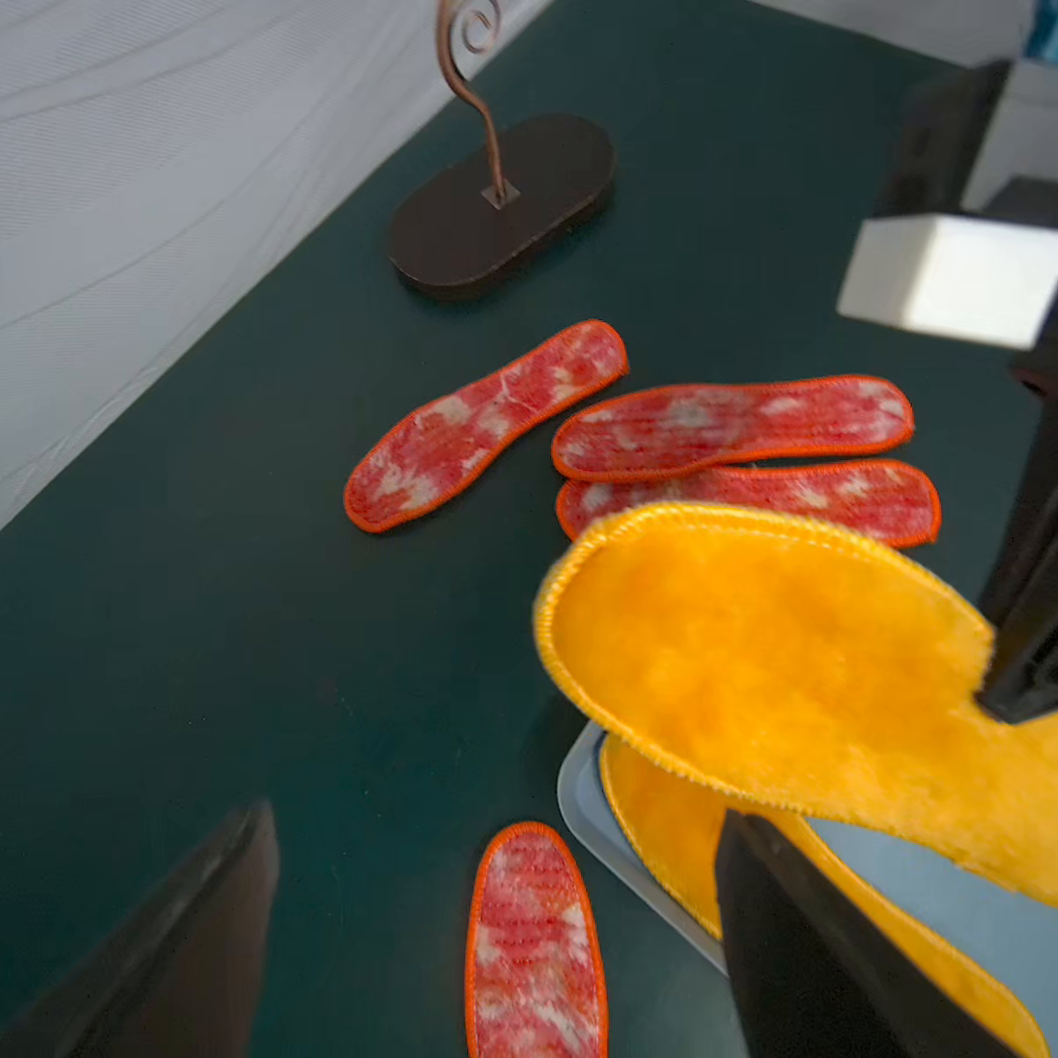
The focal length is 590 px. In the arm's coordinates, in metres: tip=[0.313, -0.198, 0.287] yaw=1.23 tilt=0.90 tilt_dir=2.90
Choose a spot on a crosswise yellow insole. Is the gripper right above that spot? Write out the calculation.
Crosswise yellow insole: pixel (780, 659)
Going straight down, the gripper lands at: (560, 815)
Gap right in the image ≈ 0.077 m
Gap up in the image ≈ 0.043 m
Image right, in the arm's axes = (cos(yaw), sin(yaw)) = (cos(1.23), sin(1.23)) = (0.334, 0.942)
Image up, in the arm's axes = (-sin(yaw), cos(yaw)) = (-0.942, 0.334)
Move = gap right × image right + gap up × image up = 0.077 × (0.334, 0.942) + 0.043 × (-0.942, 0.334) = (-0.015, 0.087) m
New position = tip + move = (0.313, -0.198) + (-0.015, 0.087) = (0.298, -0.111) m
Length of the move = √((-0.015)² + 0.087²) = 0.088 m
Lined up (within 0.02 m)? 0.088 ≥ 0.02, so no
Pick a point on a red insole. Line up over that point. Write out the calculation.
Red insole: pixel (450, 438)
Going straight down, the gripper lands at: (560, 815)
Gap right in the image ≈ -0.069 m
Gap up in the image ≈ 0.237 m
Image right, in the arm's axes = (cos(yaw), sin(yaw)) = (cos(1.23), sin(1.23)) = (0.334, 0.942)
Image up, in the arm's axes = (-sin(yaw), cos(yaw)) = (-0.942, 0.334)
Move = gap right × image right + gap up × image up = -0.069 × (0.334, 0.942) + 0.237 × (-0.942, 0.334) = (-0.246, 0.014) m
New position = tip + move = (0.313, -0.198) + (-0.246, 0.014) = (0.067, -0.184) m
Length of the move = √((-0.246)² + 0.014²) = 0.246 m
Lined up already (within 0.02 m)? 0.246 ≥ 0.02, so no
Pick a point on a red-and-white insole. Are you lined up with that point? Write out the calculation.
Red-and-white insole: pixel (874, 497)
Going straight down, the gripper lands at: (560, 815)
Gap right in the image ≈ 0.211 m
Gap up in the image ≈ 0.173 m
Image right, in the arm's axes = (cos(yaw), sin(yaw)) = (cos(1.23), sin(1.23)) = (0.334, 0.942)
Image up, in the arm's axes = (-sin(yaw), cos(yaw)) = (-0.942, 0.334)
Move = gap right × image right + gap up × image up = 0.211 × (0.334, 0.942) + 0.173 × (-0.942, 0.334) = (-0.092, 0.257) m
New position = tip + move = (0.313, -0.198) + (-0.092, 0.257) = (0.221, 0.059) m
Length of the move = √((-0.092)² + 0.257²) = 0.273 m
Lined up (within 0.02 m)? 0.273 ≥ 0.02, so no
